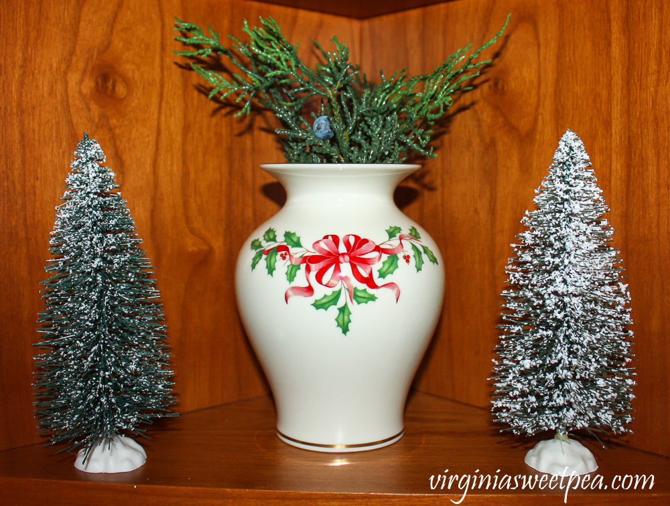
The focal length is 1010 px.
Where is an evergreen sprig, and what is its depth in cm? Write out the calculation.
Location: (333, 94)
Edges: (177, 53), (443, 115)
Size in pixels = sqrt((443 - 177)**2 + (115 - 53)**2) = 273 px
Physical size ~ 18.2 cm
Depth = focal length * physical size / size in pixels = 1010 * 18.2 / 273 = 67.3 cm
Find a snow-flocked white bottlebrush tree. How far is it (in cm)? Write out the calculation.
Location: (565, 320)
Edges: (559, 472), (570, 132)
Size in pixels = sqrt((570 - 559)**2 + (472 - 132)**2) = 340 px
Physical size ~ 20.0 cm
Depth = focal length * physical size / size in pixels = 1010 * 20.0 / 340 = 59.4 cm
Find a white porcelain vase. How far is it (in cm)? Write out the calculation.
Location: (340, 304)
Edges: (340, 164), (340, 451)
Size in pixels = 451 - 164 = 287 px
Physical size ~ 17.8 cm
Depth = focal length * physical size / size in pixels = 1010 * 17.8 / 287 = 62.6 cm
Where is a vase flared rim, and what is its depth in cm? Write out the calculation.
Location: (340, 170)
Edges: (260, 167), (417, 169)
Size in pixels = sqrt((417 - 260)**2 + (169 - 167)**2) = 157 px
Physical size ~ 9.7 cm
Depth = focal length * physical size / size in pixels = 1010 * 9.7 / 157 = 62.4 cm
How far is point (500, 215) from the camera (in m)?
0.69
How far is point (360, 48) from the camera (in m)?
0.76
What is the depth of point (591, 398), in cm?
58.9
